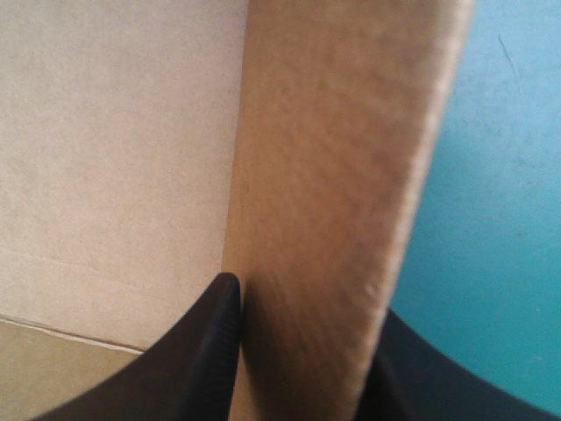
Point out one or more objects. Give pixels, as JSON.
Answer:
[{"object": "wall", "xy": [342, 175]}]

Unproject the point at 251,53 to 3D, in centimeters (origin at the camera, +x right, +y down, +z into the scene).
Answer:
(-0.9, -4.2, 13.4)

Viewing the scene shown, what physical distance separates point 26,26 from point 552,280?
0.212 m

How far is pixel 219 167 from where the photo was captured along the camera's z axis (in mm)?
164

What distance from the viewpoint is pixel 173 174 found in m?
0.168

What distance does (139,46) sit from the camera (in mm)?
154

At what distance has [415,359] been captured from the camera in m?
0.077

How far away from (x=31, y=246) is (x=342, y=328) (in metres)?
0.165

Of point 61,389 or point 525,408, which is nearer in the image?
point 525,408

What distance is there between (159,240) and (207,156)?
43 mm

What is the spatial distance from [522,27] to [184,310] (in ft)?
0.540

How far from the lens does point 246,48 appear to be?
0.139 metres

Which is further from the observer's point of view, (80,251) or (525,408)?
(80,251)

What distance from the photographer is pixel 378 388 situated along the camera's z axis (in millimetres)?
74

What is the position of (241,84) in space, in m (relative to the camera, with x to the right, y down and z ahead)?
(-0.013, -0.036, 0.147)

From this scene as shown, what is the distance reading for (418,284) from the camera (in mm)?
170

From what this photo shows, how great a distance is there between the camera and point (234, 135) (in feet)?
0.522

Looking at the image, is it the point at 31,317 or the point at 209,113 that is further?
the point at 31,317
